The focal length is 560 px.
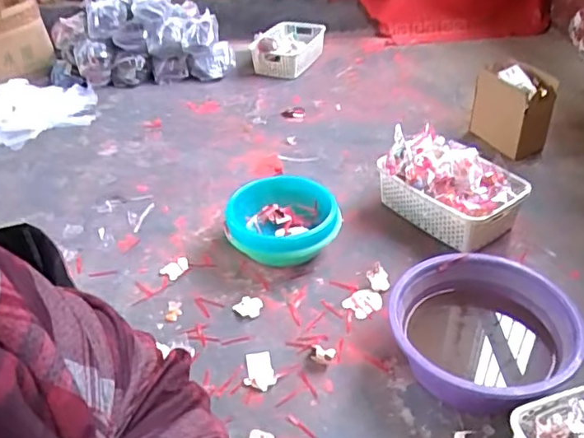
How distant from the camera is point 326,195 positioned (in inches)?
45.91

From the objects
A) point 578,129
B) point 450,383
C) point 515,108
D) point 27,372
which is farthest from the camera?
point 578,129

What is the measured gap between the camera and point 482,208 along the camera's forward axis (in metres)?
1.102

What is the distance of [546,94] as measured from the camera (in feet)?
4.452

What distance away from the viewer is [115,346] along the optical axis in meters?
0.275

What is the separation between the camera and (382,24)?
79.48 inches

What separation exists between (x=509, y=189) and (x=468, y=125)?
506 millimetres

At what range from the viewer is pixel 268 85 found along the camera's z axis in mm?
1859

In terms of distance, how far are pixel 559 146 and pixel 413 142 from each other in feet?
2.051

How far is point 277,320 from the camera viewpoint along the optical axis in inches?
41.80

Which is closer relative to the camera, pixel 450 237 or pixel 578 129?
pixel 450 237

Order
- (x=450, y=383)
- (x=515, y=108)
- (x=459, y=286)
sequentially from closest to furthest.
(x=450, y=383)
(x=459, y=286)
(x=515, y=108)

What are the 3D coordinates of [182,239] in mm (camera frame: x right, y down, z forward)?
(-249, 46, 1276)

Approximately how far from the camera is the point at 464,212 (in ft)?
3.685

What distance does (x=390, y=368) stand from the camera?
953 mm

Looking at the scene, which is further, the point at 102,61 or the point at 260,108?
the point at 102,61

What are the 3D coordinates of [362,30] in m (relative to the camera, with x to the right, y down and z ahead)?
(0.246, -0.661, 1.985)

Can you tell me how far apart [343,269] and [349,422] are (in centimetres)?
34.0

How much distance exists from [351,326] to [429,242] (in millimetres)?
281

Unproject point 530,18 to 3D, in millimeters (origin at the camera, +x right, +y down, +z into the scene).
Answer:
(861, -726, 2058)

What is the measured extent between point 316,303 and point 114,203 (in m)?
0.631

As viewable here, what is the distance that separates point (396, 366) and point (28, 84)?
74.34 inches

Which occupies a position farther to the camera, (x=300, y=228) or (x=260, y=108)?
(x=260, y=108)
